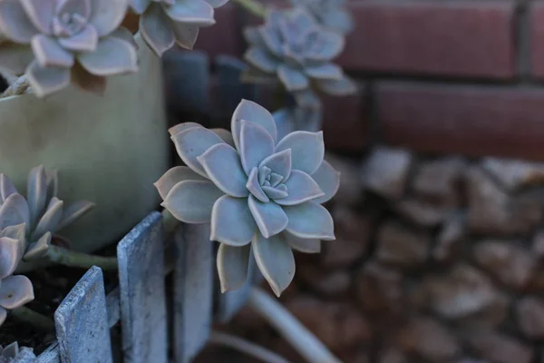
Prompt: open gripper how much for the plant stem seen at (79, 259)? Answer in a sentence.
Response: The plant stem seen at (79, 259) is approximately 0.3 inches in width.

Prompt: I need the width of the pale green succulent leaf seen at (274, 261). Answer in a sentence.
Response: A gripper closing on the pale green succulent leaf seen at (274, 261) needs an opening of about 0.8 inches.

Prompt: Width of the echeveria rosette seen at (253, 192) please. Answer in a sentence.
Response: A gripper closing on the echeveria rosette seen at (253, 192) needs an opening of about 3.7 inches.

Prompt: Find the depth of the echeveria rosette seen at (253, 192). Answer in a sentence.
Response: The distance from the camera to the echeveria rosette seen at (253, 192) is 18.1 inches.

